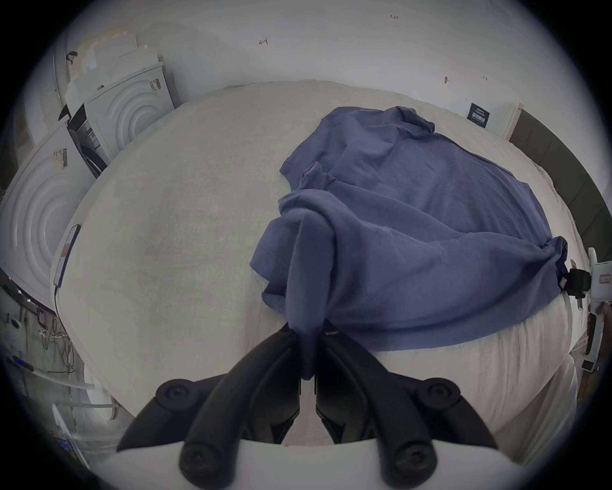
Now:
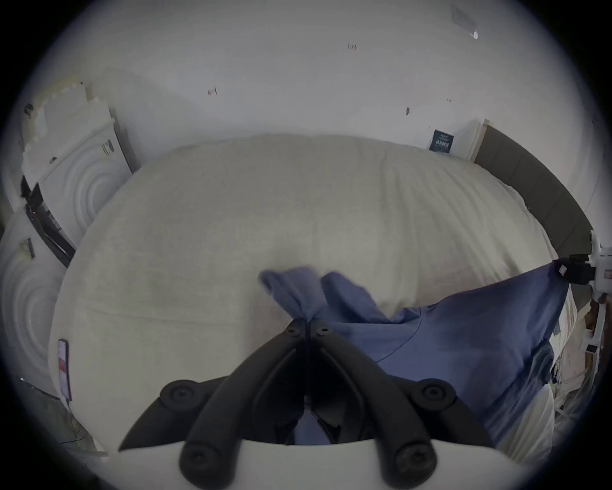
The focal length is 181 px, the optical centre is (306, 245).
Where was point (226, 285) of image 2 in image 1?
[279, 135]
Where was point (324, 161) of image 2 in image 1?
[367, 96]
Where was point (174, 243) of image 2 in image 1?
[228, 122]
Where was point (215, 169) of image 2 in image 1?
[267, 92]
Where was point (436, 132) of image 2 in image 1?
[473, 105]
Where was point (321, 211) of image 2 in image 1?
hidden
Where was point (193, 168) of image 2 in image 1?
[244, 94]
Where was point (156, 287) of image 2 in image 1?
[204, 145]
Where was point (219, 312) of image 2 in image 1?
[269, 148]
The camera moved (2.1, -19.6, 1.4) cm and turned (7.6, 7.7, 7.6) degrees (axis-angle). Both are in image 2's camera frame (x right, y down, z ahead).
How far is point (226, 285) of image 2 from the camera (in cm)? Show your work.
Match in image 1: (279, 135)
Lens distortion: too large to triangulate
Estimated depth: about 25.6 cm
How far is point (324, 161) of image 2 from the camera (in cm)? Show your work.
Match in image 1: (367, 96)
Lens distortion: too large to triangulate
Estimated depth: about 52.1 cm
